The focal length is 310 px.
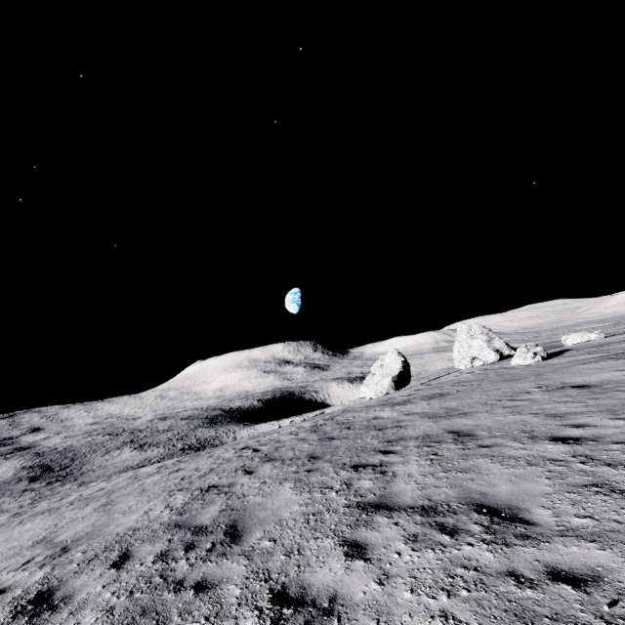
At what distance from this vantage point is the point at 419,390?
21.2 metres

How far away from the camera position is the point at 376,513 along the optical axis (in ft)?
16.1

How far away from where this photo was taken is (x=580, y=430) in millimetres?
6410

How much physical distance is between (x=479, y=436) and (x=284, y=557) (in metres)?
5.52

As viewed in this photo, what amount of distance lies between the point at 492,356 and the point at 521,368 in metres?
19.8

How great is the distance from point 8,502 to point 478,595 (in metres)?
65.7

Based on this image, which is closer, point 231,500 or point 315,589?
point 315,589

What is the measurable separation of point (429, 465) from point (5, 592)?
304 inches

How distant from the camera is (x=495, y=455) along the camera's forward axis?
6066 millimetres

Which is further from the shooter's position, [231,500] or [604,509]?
[231,500]

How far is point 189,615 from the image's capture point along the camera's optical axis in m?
3.56

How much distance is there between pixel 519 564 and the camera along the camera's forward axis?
316 cm

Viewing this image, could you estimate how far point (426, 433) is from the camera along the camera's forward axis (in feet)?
29.6

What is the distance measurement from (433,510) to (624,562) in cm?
213

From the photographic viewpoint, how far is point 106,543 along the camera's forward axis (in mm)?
6207

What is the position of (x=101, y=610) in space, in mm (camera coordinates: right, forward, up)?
(-2725, 4027, -3845)

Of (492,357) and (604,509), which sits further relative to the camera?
(492,357)

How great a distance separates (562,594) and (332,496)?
3.86 meters

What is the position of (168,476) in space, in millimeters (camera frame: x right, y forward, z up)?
(-5664, 12289, -6433)

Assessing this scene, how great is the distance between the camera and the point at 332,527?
4.80m

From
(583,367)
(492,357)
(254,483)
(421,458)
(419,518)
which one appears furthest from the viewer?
(492,357)

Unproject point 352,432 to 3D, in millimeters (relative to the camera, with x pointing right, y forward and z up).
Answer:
(1511, 11938, -4570)

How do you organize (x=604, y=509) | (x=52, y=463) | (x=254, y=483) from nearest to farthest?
(x=604, y=509) < (x=254, y=483) < (x=52, y=463)
